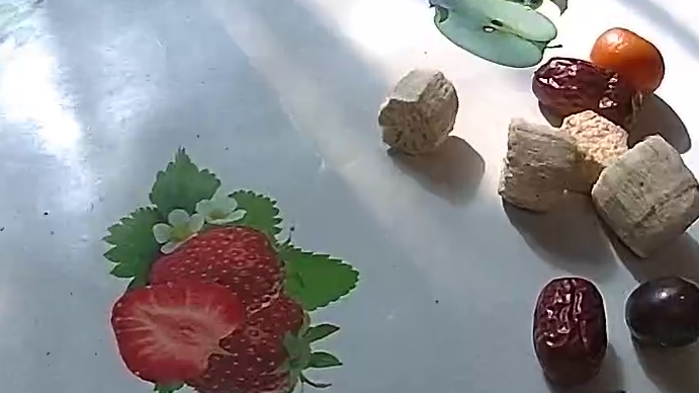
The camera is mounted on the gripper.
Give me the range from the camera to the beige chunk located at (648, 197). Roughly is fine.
19 cm.
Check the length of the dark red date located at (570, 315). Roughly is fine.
3 cm.
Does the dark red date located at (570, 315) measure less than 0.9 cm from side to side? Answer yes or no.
No.
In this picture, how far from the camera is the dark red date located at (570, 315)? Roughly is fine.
17 cm.
